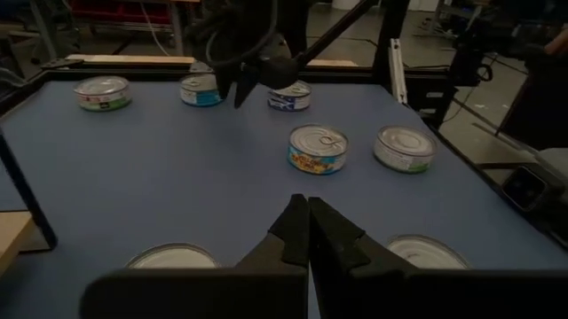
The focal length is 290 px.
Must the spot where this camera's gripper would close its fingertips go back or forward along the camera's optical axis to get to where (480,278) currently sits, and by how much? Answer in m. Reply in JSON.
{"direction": "back", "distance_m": 0.073}

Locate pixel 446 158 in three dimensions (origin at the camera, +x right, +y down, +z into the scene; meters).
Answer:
(0.253, -0.006, 0.449)

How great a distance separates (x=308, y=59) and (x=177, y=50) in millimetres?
2603

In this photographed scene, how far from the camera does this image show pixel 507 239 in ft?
1.054

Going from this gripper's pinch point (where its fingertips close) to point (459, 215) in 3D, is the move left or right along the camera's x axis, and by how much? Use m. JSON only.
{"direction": "right", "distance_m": 0.201}

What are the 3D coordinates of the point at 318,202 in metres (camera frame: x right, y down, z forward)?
(0.011, 0.014, 0.101)

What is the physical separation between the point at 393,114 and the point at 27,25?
3705 mm

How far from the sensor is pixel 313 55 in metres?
0.651

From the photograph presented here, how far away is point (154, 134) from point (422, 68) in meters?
0.684

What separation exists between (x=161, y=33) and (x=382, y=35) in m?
3.238

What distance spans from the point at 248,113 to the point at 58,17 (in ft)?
11.609

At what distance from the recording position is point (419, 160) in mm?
397

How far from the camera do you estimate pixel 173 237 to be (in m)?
0.291

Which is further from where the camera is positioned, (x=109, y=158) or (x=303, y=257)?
(x=109, y=158)

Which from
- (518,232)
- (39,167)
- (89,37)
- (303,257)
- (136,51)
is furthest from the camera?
(89,37)

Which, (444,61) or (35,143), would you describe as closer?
(35,143)

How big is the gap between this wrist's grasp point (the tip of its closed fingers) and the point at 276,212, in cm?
22.5

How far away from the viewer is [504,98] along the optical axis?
9.672ft

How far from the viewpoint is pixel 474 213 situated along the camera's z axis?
0.353 m

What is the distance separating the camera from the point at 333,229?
0.257 feet

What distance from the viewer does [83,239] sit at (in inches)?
11.02

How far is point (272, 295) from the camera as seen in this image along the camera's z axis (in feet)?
0.119

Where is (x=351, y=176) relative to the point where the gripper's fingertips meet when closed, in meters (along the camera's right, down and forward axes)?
(0.080, 0.001, 0.284)

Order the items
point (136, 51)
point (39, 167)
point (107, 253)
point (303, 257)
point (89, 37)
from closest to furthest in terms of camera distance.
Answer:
point (303, 257), point (107, 253), point (39, 167), point (136, 51), point (89, 37)

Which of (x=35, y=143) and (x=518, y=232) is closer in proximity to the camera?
(x=518, y=232)

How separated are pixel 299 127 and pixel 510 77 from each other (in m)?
4.317

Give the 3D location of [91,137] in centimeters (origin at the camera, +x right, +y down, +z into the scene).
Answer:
(-28.8, -3.6, 42.3)
